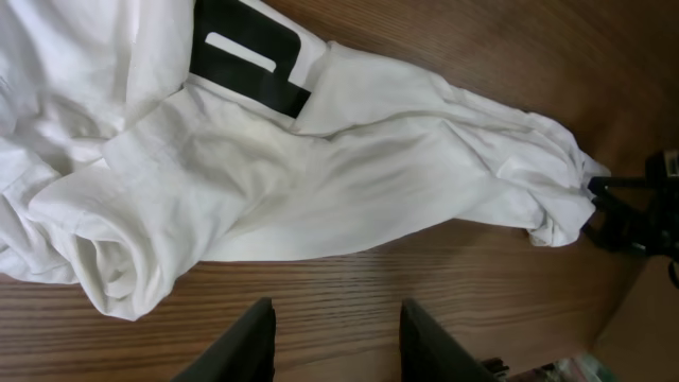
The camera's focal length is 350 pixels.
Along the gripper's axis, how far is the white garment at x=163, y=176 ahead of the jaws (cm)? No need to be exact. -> 9 centimeters
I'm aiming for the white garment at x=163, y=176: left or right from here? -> Left
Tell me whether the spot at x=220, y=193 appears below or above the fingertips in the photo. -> Above
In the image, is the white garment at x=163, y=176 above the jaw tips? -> Yes
